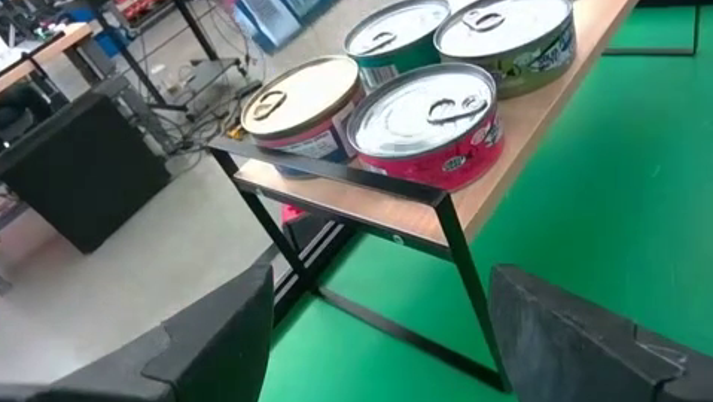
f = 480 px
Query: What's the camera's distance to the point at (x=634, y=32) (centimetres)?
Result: ~54.8 cm
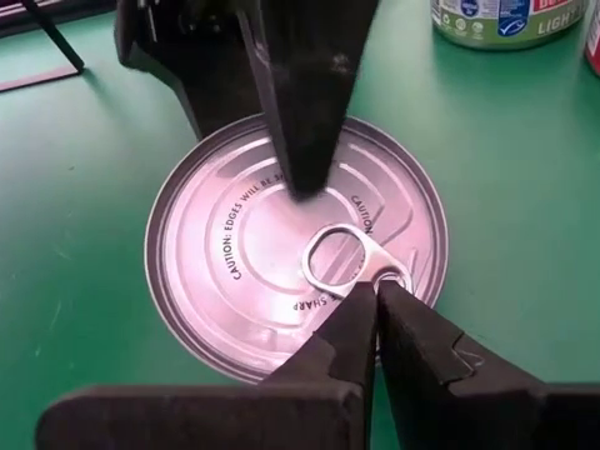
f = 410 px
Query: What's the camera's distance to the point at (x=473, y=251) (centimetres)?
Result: ~14.3 cm
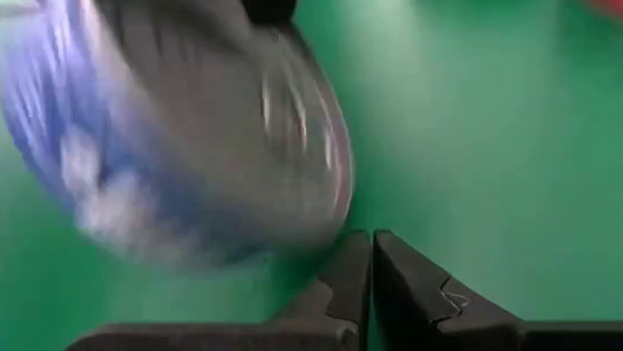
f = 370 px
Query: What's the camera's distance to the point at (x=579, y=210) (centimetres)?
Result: ~10.5 cm
